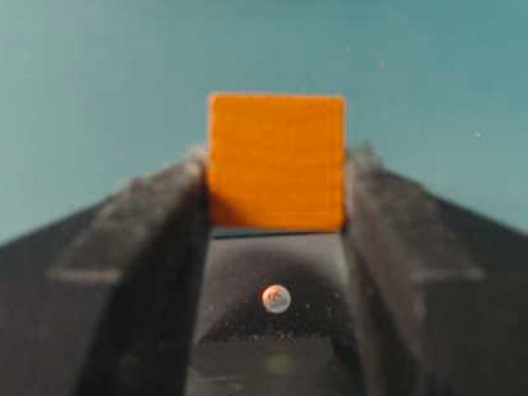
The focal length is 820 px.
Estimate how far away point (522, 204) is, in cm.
32.1
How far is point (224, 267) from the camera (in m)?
0.296
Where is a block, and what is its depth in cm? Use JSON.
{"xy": [276, 163], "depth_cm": 14.9}
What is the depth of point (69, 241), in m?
0.102
